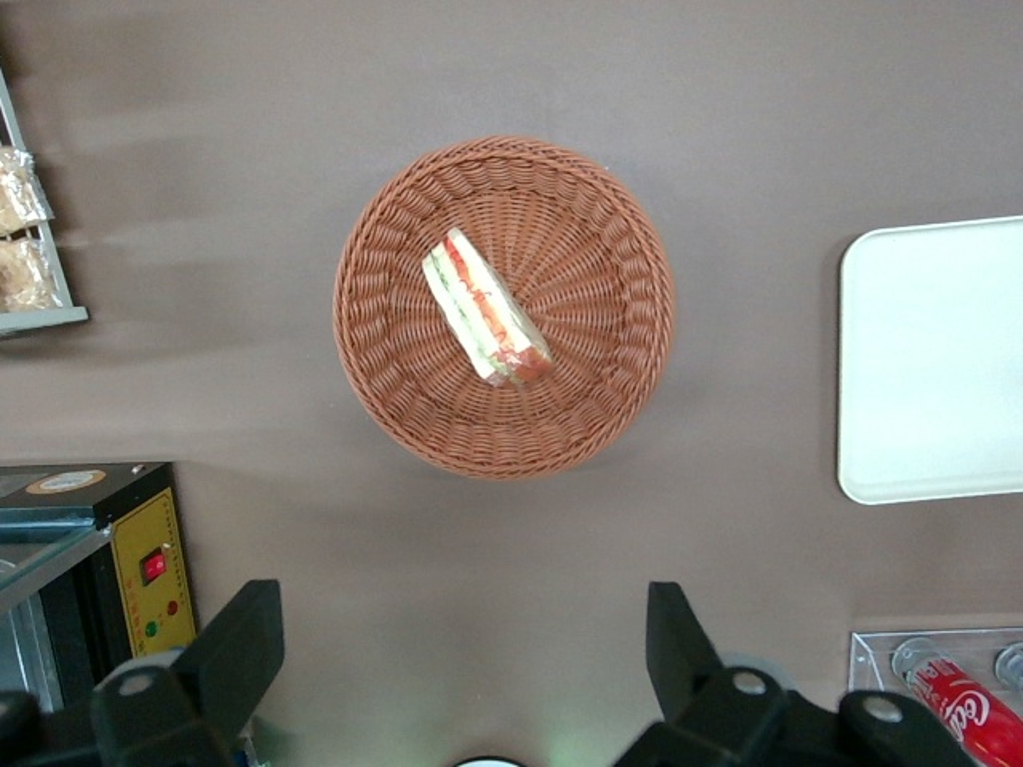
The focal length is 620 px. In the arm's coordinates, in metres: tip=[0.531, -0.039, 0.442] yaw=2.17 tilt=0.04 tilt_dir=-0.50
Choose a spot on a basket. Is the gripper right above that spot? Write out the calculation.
Basket: pixel (569, 240)
Spot straight below the gripper: (515, 363)
Gap right in the picture ~ 0.050 m
Gap up in the picture ~ 0.114 m
Picture right, in the arm's axes = (cos(yaw), sin(yaw)) = (cos(2.17), sin(2.17)) = (-0.564, 0.826)
Picture up, in the arm's axes = (-sin(yaw), cos(yaw)) = (-0.826, -0.564)
Move = gap right * picture right + gap up * picture up = 0.050 * (-0.564, 0.826) + 0.114 * (-0.826, -0.564) = (-0.122, -0.023) m
Target = tip + move = (0.531, -0.039) + (-0.122, -0.023) = (0.409, -0.062) m
Distance to move = sqrt((-0.122)**2 + (-0.023)**2) = 0.124 m
Lined up (within 0.02 m)? 0.124 >= 0.02, so no
